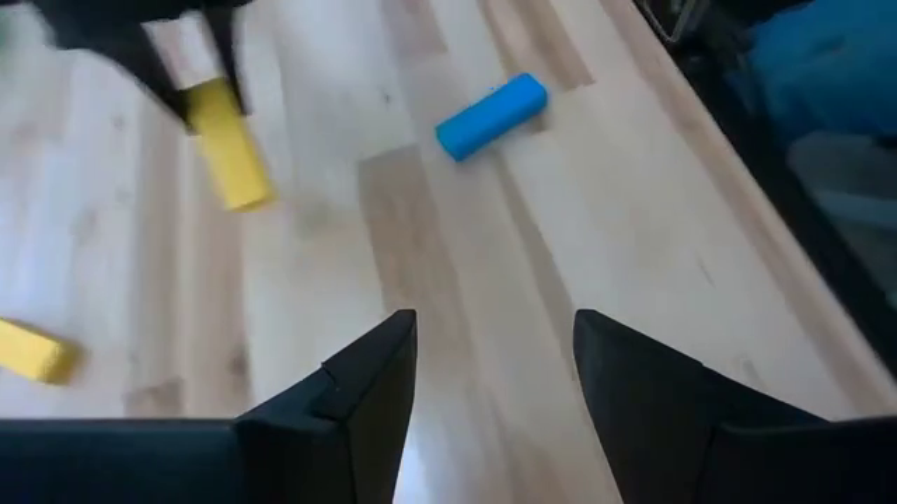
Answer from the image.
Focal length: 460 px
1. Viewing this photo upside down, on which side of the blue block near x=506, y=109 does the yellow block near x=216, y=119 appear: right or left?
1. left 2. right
2.
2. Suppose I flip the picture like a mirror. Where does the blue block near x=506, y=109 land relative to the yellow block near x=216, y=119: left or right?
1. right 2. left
2.
